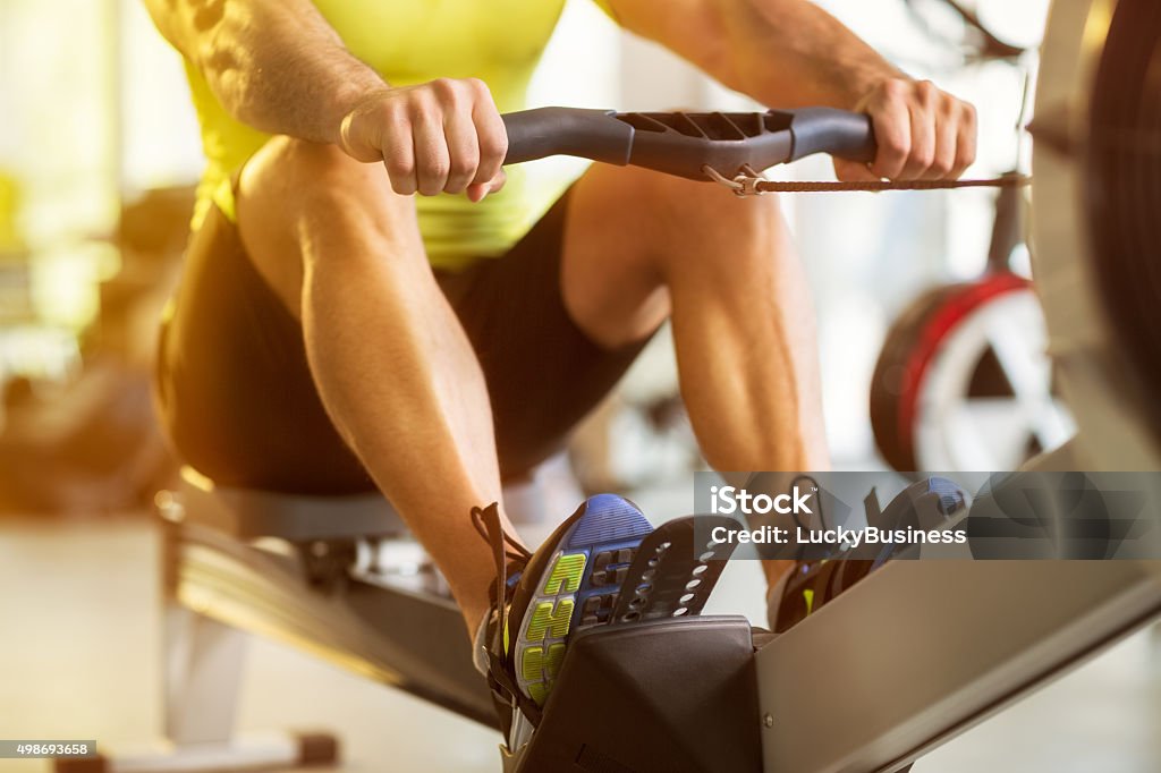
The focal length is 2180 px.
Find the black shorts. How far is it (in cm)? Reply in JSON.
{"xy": [282, 406], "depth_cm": 214.1}
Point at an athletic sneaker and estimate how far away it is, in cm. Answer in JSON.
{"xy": [553, 594], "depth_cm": 177.8}
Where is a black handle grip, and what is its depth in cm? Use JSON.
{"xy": [687, 139], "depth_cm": 178.9}
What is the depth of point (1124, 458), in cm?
153.8
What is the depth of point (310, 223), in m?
1.971
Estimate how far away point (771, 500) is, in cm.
201.6
